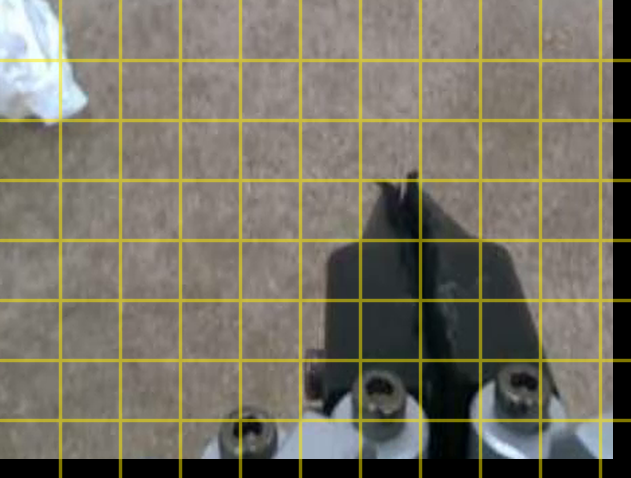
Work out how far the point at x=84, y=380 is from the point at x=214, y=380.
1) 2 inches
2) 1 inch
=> 1
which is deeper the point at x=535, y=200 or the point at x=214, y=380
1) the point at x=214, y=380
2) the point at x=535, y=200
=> 2
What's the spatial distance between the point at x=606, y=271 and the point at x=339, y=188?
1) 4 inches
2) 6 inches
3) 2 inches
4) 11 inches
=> 2
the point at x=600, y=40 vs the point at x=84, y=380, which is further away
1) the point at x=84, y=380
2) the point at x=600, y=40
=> 2
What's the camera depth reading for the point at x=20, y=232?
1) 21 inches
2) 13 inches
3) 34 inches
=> 2
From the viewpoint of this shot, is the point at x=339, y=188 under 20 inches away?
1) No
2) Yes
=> 2
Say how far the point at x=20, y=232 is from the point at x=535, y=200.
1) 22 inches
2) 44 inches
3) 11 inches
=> 3
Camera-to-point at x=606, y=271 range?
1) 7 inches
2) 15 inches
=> 2
